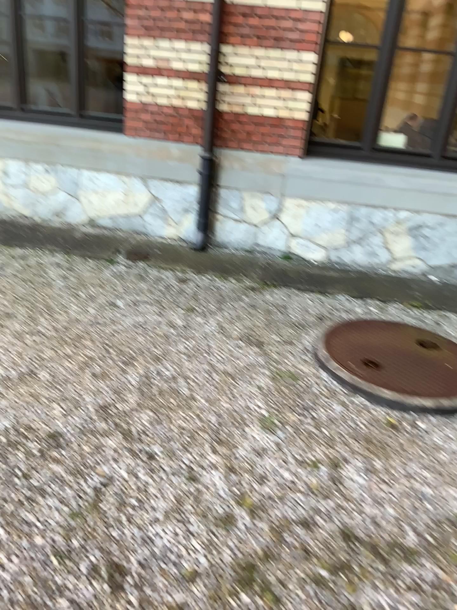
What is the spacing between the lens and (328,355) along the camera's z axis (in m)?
2.84

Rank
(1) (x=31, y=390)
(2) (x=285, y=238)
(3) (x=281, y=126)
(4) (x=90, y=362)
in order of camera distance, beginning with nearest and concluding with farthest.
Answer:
(1) (x=31, y=390) → (4) (x=90, y=362) → (3) (x=281, y=126) → (2) (x=285, y=238)

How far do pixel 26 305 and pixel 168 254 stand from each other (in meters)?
1.44

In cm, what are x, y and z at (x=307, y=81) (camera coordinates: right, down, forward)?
(64, -175, 406)

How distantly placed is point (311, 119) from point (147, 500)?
3.58m

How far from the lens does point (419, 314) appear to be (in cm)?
358

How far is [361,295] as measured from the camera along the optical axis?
3893mm

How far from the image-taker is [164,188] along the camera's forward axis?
446 centimetres

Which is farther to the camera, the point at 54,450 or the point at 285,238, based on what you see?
the point at 285,238

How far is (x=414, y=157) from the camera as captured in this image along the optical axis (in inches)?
170

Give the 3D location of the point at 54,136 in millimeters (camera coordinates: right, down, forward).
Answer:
(-1549, -1454, 4504)

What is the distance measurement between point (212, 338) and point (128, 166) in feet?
7.03

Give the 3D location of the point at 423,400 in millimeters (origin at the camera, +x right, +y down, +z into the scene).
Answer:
(972, 505, 2492)

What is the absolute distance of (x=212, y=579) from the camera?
1589 mm

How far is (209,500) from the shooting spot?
1.87m

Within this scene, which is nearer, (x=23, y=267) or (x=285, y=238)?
(x=23, y=267)

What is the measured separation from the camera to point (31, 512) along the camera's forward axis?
5.79 ft

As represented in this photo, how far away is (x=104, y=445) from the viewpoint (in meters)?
2.10

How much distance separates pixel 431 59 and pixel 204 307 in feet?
9.08

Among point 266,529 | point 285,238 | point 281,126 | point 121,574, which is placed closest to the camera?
point 121,574

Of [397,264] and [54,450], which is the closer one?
[54,450]

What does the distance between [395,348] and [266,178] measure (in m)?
1.96

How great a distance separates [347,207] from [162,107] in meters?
1.79
